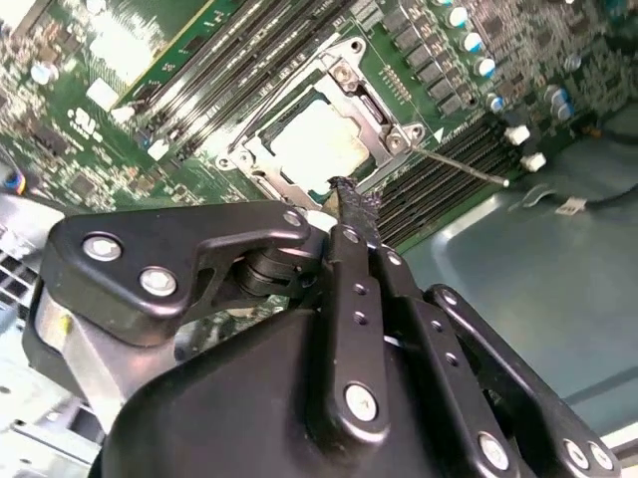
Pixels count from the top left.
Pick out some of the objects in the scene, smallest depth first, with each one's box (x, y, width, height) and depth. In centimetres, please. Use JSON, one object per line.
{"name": "black cable", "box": [533, 184, 105, 27], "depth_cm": 18.0}
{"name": "blue silver capacitor", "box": [446, 7, 23, 21], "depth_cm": 18.2}
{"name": "blue silver capacitor", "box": [461, 32, 21, 21], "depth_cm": 18.7}
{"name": "black memory slot", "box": [187, 0, 167, 150], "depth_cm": 18.7}
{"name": "black memory slot", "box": [158, 2, 132, 117], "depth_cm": 19.1}
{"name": "blue silver capacitor", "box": [474, 58, 21, 20], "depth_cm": 19.4}
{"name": "black cable", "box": [600, 128, 38, 18], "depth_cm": 19.6}
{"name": "black memory slot", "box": [169, 0, 152, 138], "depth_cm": 19.9}
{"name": "blue silver capacitor", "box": [485, 93, 19, 20], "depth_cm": 20.3}
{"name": "green motherboard", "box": [0, 0, 638, 211], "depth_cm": 20.7}

